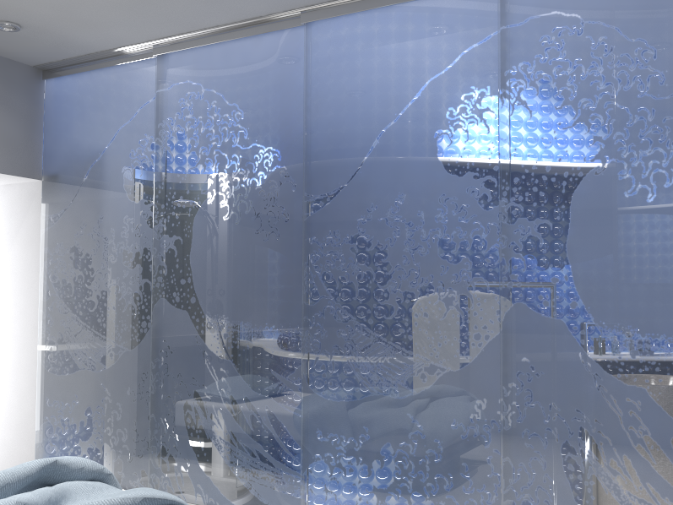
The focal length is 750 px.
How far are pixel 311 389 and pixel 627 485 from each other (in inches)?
60.7

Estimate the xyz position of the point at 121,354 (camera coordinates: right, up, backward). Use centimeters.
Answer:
(-131, -62, -455)

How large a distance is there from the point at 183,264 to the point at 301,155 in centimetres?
97

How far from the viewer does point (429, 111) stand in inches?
141

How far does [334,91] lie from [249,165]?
644 mm

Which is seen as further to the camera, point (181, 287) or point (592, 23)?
point (181, 287)

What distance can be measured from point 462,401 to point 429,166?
3.62 ft

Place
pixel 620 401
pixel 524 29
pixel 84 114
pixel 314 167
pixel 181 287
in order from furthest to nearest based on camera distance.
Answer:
pixel 84 114 > pixel 181 287 > pixel 314 167 > pixel 524 29 > pixel 620 401

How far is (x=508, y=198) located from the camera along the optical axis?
3.33 m

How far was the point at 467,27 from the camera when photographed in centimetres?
350

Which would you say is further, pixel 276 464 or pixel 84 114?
pixel 84 114

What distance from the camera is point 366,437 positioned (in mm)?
3649

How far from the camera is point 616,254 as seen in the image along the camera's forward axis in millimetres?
3097

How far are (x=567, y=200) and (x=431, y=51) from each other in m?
0.98

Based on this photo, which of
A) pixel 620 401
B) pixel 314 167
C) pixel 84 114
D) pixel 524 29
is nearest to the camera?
pixel 620 401

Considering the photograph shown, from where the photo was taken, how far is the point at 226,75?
422 cm

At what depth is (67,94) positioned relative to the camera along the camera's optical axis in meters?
4.91

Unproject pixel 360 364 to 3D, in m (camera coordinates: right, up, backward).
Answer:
(0.12, -0.55, -3.68)

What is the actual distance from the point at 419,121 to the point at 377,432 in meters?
1.51

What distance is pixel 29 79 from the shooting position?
4.94m

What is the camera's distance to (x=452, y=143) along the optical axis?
11.5 ft

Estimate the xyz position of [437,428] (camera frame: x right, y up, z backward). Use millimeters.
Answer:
(469, -815, -3471)

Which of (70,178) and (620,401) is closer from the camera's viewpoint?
(620,401)
